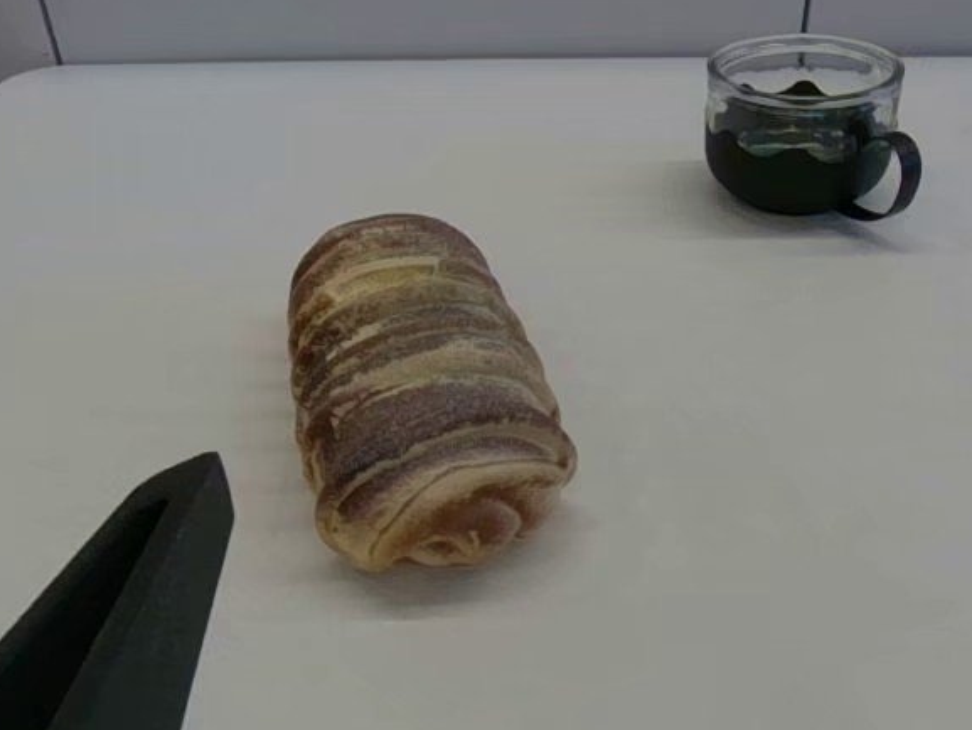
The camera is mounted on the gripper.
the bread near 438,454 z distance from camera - 26.3 centimeters
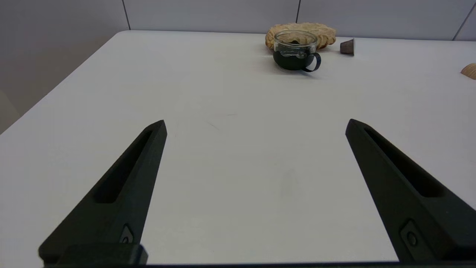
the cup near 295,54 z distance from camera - 41.1 centimeters
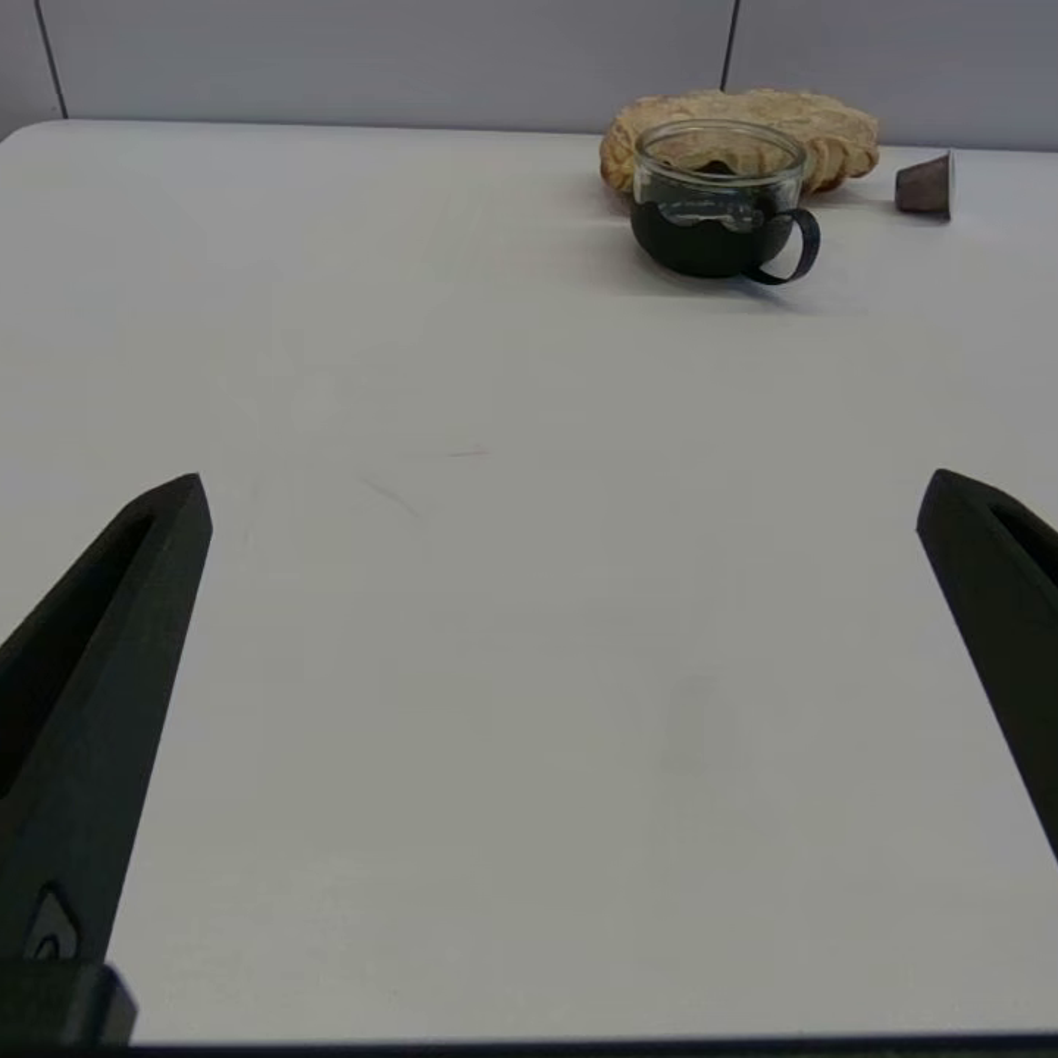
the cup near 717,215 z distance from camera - 41.1 centimeters
